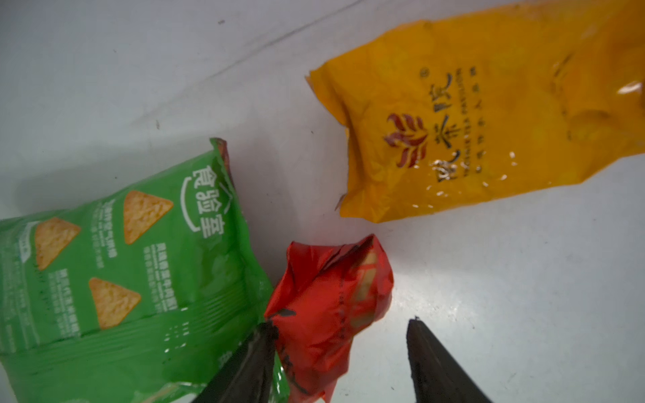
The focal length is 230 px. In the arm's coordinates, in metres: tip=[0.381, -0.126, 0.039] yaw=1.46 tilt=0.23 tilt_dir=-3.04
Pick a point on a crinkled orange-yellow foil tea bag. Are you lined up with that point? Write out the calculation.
Crinkled orange-yellow foil tea bag: at (487, 105)
Going straight down, the gripper lands at: (329, 328)
Error right in the image: about 0.043 m
Error up in the image: about 0.080 m
Image right, in the arm's axes = (cos(yaw), sin(yaw)) = (cos(1.46), sin(1.46)) = (0.111, 0.994)
Image up, in the arm's axes = (-sin(yaw), cos(yaw)) = (-0.994, 0.111)
Move = error right * image right + error up * image up = 0.043 * (0.111, 0.994) + 0.080 * (-0.994, 0.111) = (-0.075, 0.052) m
Goal = tip + move = (0.381, -0.126) + (-0.075, 0.052) = (0.306, -0.074) m
Length of the move = sqrt((-0.075)^2 + 0.052^2) = 0.091 m
Lined up (within 0.02 m)? 0.091 >= 0.02, so no
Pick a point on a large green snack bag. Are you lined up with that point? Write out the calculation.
Large green snack bag: at (135, 296)
Going straight down, the gripper lands at: (329, 328)
Error right in the image: about -0.069 m
Error up in the image: about 0.022 m
Image right, in the arm's axes = (cos(yaw), sin(yaw)) = (cos(1.46), sin(1.46)) = (0.111, 0.994)
Image up, in the arm's axes = (-sin(yaw), cos(yaw)) = (-0.994, 0.111)
Move = error right * image right + error up * image up = -0.069 * (0.111, 0.994) + 0.022 * (-0.994, 0.111) = (-0.030, -0.066) m
Goal = tip + move = (0.381, -0.126) + (-0.030, -0.066) = (0.351, -0.192) m
Length of the move = sqrt((-0.030)^2 + (-0.066)^2) = 0.072 m
Lined up (within 0.02 m)? 0.072 >= 0.02, so no
